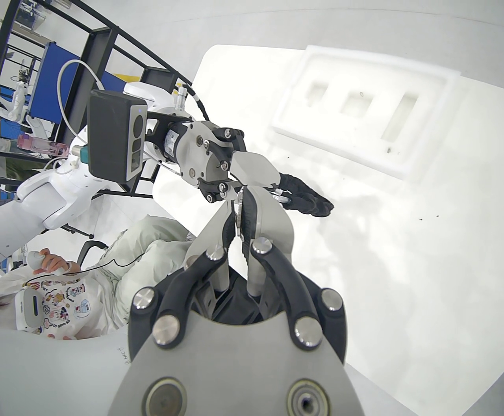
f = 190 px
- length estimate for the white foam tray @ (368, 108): 0.299 m.
